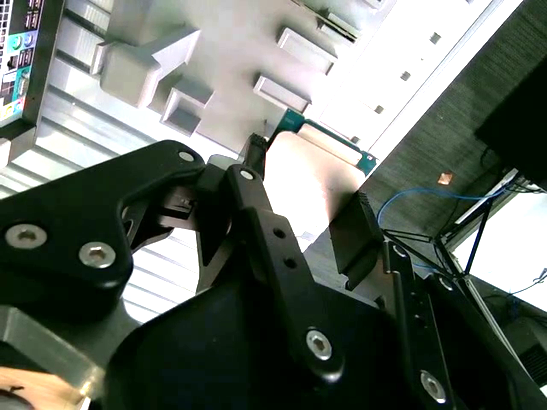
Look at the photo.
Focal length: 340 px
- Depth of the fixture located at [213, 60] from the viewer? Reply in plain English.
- From the look of it, the fixture located at [213, 60] is 321 millimetres from the camera.
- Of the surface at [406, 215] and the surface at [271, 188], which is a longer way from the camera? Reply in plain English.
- Between the surface at [406, 215] and the surface at [271, 188], the object deeper in the scene is the surface at [406, 215].
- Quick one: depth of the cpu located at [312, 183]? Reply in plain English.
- The distance between the lens and the cpu located at [312, 183] is 148 millimetres.
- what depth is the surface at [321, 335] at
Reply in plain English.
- The camera's distance to the surface at [321, 335] comes out to 66 millimetres.
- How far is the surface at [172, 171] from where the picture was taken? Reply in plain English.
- The camera is separated from the surface at [172, 171] by 98 millimetres.
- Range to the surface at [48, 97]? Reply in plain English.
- From the viewpoint of this photo, the surface at [48, 97] is 353 millimetres away.
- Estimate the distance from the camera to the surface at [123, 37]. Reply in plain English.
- Looking through the camera, the surface at [123, 37] is about 314 millimetres away.
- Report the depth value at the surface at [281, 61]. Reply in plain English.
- The z-distance from the camera to the surface at [281, 61] is 320 millimetres.
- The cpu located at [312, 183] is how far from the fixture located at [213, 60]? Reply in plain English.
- distance from the fixture located at [213, 60] to the cpu located at [312, 183] is roughly 228 millimetres
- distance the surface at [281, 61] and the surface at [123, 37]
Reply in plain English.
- Taking depth into account, the surface at [281, 61] and the surface at [123, 37] are 150 millimetres apart.
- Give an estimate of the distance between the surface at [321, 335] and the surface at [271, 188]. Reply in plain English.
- As the crow flies, the surface at [321, 335] to the surface at [271, 188] is 88 millimetres.
